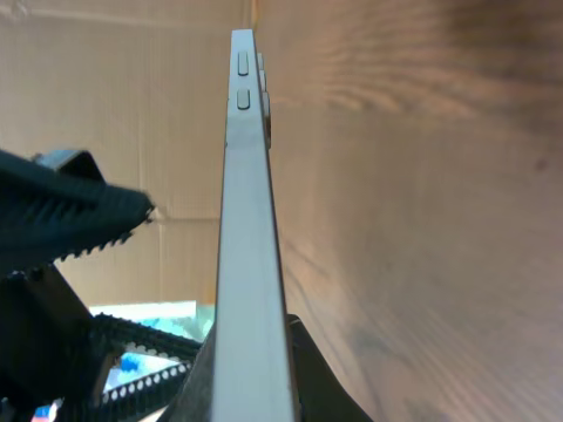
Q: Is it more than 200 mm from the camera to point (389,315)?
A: yes
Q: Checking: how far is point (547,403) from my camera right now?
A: 194 mm
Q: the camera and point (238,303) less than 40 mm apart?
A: no
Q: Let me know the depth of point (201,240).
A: 820 mm
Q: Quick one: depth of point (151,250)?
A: 796 mm
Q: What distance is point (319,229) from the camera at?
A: 449 mm
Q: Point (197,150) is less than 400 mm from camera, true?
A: no
